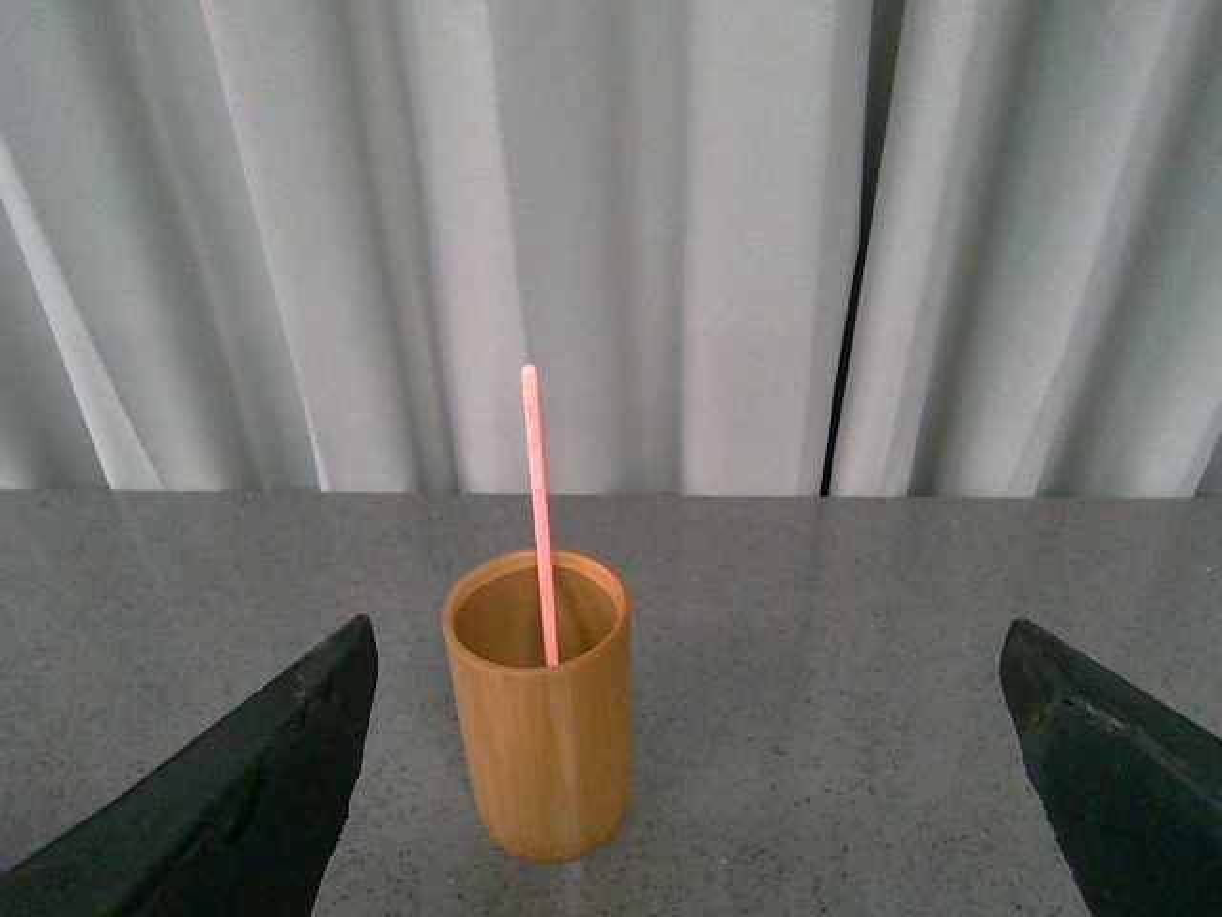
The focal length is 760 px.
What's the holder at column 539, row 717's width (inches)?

2.9 in

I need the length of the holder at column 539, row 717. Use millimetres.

143 mm

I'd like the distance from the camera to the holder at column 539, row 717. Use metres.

0.308 m

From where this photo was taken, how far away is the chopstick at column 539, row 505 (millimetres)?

348 mm

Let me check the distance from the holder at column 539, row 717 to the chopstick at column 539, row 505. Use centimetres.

9.3 cm

